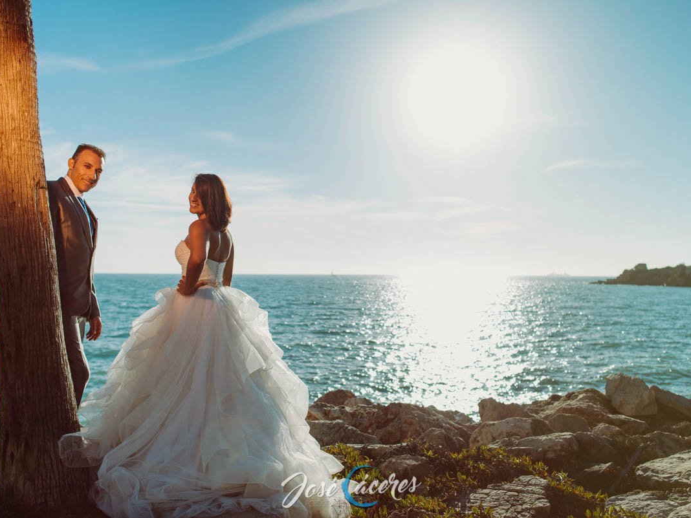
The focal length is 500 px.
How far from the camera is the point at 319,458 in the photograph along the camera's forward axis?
4.71m

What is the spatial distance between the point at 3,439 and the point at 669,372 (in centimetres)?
2868

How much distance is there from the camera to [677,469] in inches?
220

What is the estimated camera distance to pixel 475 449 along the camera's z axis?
598cm

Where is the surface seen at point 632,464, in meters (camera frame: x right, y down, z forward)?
(3.64, 2.60, 6.29)

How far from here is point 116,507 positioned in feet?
12.9

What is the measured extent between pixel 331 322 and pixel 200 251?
130 feet

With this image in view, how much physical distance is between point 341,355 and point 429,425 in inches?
795

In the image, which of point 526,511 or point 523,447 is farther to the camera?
point 523,447

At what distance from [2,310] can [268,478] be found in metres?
2.56

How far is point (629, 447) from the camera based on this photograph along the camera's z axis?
22.6 feet

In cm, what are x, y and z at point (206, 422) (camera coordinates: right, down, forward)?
(-118, 140, 426)

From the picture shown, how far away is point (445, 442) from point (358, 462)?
1.36 m

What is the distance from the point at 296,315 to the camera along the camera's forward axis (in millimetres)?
48241

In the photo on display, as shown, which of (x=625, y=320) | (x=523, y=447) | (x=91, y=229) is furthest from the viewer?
(x=625, y=320)

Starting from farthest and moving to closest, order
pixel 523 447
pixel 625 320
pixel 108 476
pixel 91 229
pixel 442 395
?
pixel 625 320, pixel 442 395, pixel 523 447, pixel 91 229, pixel 108 476

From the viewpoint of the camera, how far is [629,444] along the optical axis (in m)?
6.94

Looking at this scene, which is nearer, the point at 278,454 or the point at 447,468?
the point at 278,454

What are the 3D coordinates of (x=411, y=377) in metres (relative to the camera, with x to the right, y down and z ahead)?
(3.20, 5.74, 23.98)

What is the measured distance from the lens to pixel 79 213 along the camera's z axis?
4910 mm

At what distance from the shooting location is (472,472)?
528cm

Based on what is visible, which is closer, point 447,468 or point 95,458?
point 95,458

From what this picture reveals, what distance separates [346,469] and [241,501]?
163 centimetres
